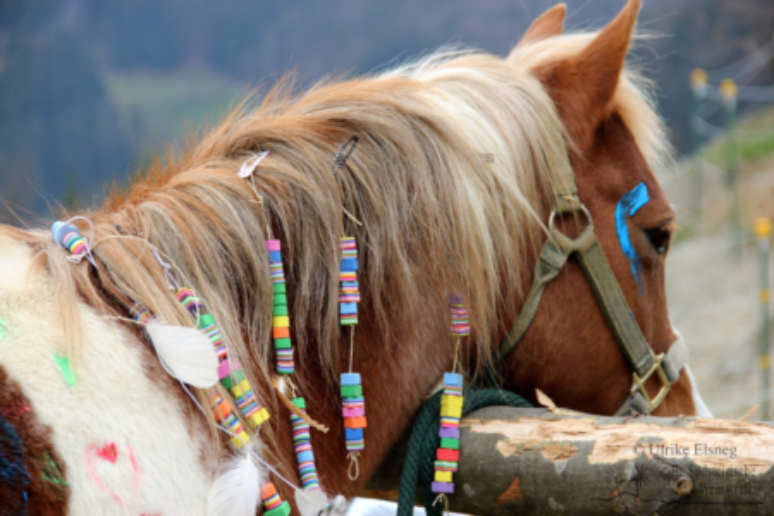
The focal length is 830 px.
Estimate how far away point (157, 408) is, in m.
0.714
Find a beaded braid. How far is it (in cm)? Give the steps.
Pixel: (351, 379)
Edge pixels: (348, 238), (355, 477)
Apparent size = sqrt((355 - 348)^2 + (477 - 238)^2) = 239 px
Physical size: about 24.1 cm
Depth = focal length * physical size / apparent size = 830 * 24.1 / 239 = 83.7 cm
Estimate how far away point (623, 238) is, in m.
1.039
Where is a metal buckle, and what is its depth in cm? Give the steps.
Pixel: (663, 384)
Edge pixels: (651, 410), (661, 353)
Apparent size = sqrt((661 - 651)^2 + (410 - 353)^2) = 58 px
Physical size: about 7.7 cm
Depth = focal length * physical size / apparent size = 830 * 7.7 / 58 = 110.2 cm
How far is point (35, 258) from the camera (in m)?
0.749
